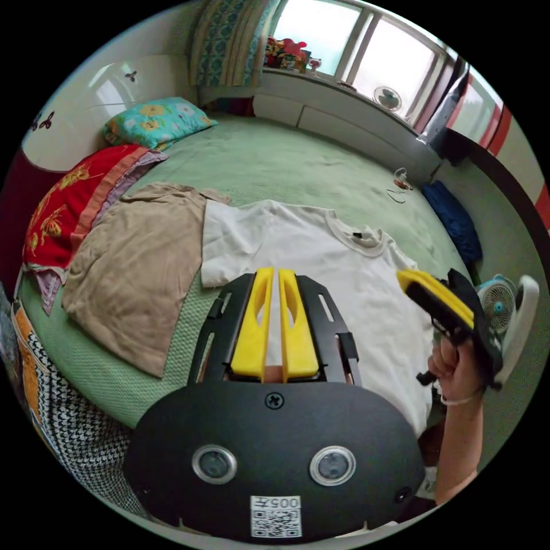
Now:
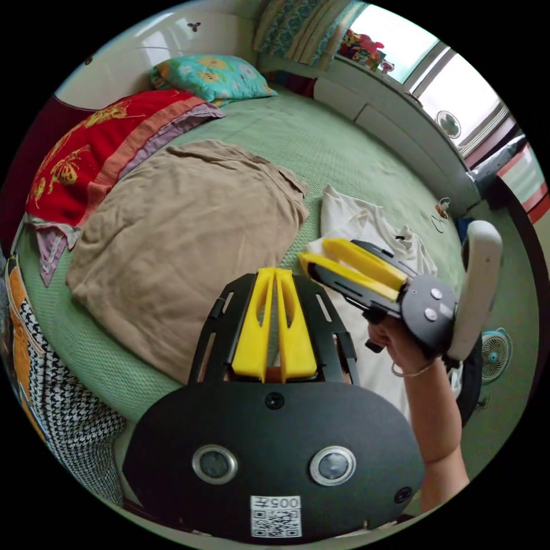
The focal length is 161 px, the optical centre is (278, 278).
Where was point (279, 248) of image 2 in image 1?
[199, 251]
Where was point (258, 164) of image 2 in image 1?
[184, 192]
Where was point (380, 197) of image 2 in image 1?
[314, 187]
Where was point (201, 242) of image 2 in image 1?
[142, 259]
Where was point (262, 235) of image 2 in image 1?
[183, 244]
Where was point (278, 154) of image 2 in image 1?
[209, 179]
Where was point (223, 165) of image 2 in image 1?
[159, 201]
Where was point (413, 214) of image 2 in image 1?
[361, 193]
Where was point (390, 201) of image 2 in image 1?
[327, 187]
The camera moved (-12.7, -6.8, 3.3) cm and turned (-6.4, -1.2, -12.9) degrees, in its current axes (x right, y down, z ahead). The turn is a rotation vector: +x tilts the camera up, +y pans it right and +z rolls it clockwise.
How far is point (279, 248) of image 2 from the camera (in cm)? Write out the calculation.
Match in image 1: (199, 251)
Lens distortion: too large to triangulate
Depth ≈ 24.1 cm
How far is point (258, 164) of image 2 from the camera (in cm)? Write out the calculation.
Match in image 1: (184, 192)
Lens distortion: too large to triangulate
Depth ≈ 26.3 cm
